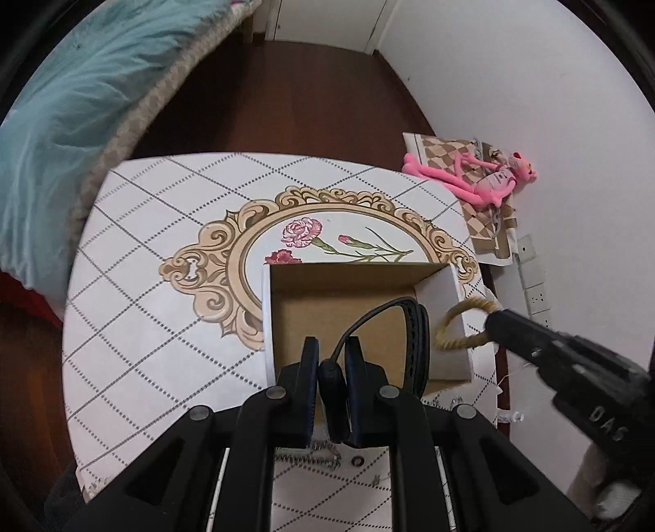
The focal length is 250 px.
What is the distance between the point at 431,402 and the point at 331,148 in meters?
0.99

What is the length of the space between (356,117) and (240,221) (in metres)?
1.14

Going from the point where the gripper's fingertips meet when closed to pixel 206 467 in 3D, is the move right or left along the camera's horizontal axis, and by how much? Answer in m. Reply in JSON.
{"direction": "left", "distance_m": 0.036}

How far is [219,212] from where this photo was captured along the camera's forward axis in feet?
0.87

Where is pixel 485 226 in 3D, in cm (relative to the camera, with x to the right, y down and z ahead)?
(52.8, -17.5, 72.4)

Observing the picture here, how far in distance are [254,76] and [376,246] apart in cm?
144.3

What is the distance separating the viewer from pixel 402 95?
1292 mm

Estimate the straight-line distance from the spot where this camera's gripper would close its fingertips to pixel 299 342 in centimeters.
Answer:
11.5

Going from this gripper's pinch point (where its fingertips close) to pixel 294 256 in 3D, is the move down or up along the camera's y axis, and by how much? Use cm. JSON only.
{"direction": "up", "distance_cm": 5.8}

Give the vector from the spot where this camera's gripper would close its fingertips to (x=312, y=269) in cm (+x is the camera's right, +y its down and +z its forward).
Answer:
(-1.4, -4.2, 7.5)

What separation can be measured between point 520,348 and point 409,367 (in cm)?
6.3

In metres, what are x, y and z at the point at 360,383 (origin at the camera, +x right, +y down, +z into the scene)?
(0.011, 0.039, 0.087)

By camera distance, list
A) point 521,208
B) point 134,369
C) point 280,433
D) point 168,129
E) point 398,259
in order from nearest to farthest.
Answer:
point 280,433 < point 134,369 < point 398,259 < point 521,208 < point 168,129

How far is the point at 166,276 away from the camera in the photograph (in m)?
0.23

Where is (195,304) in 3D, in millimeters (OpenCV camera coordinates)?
(-134, 26, 226)

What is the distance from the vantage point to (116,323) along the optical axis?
192mm

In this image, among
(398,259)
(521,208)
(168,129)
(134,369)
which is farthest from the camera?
(168,129)

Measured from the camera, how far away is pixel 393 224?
0.32 metres

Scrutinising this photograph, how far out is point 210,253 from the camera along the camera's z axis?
0.809ft

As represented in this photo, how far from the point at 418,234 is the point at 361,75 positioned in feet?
5.45

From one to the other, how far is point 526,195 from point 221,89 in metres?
1.48

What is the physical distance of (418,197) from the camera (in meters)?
0.35

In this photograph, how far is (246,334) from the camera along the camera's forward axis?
23.0cm

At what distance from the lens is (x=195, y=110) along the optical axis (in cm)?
86.4

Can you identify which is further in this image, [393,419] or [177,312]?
[177,312]

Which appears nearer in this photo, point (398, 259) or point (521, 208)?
point (398, 259)

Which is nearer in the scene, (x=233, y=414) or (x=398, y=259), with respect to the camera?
(x=233, y=414)
